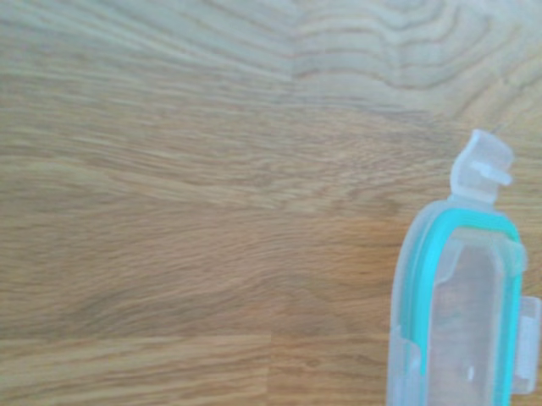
* **range to the surface at 241,322:** 7.9 in
* **relative depth the surface at 302,224 wrt the surface at 101,213:** 1.3 in
* **line length the surface at 101,213 to the surface at 302,224:** 3.1 in
* **the surface at 39,29/the surface at 398,200 farther from lens:** the surface at 398,200
* **spatial distance the surface at 79,355 to the surface at 398,200:** 5.7 in
* **the surface at 79,355 distance to camera:** 6.9 in
